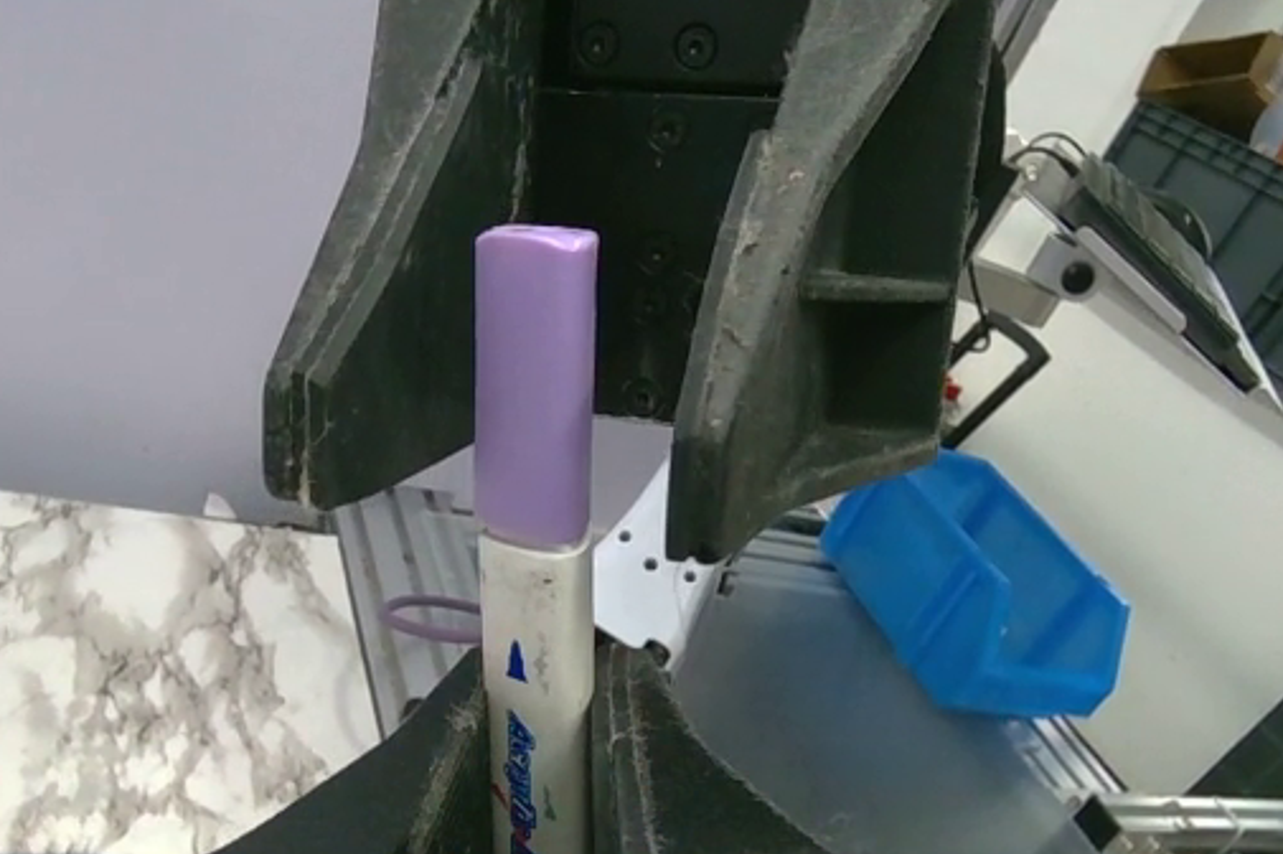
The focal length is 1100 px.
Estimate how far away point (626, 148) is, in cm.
16.9
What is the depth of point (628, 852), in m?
0.079
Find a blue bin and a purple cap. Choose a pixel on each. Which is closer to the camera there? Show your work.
Blue bin: at (999, 616), depth ≈ 78.5 cm
Purple cap: at (534, 260), depth ≈ 10.5 cm
Depths: 10.5 < 78.5
Closer to the camera: purple cap
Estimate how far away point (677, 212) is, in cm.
16.9
